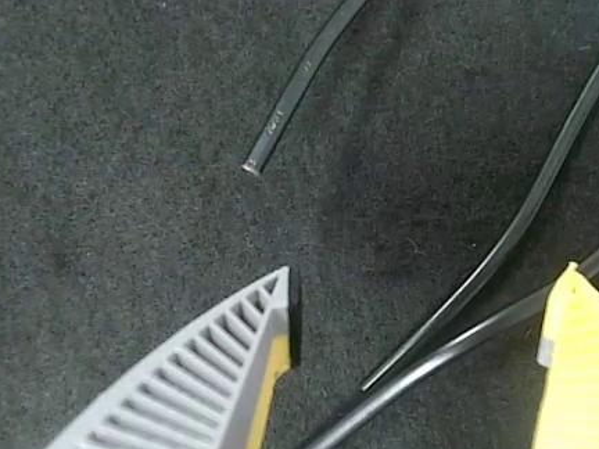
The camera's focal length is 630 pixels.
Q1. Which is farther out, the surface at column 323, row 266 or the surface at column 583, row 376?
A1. the surface at column 323, row 266

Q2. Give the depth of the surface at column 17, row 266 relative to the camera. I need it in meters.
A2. 0.19 m

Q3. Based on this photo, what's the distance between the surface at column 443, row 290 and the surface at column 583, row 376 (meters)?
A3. 0.07 m

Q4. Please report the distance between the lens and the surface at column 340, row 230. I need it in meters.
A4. 0.18 m

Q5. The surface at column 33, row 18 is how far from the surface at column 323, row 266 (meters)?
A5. 0.11 m

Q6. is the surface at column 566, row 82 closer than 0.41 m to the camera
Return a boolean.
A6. true

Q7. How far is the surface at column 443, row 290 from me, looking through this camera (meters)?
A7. 0.18 m

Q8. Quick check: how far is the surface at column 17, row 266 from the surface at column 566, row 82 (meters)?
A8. 0.17 m

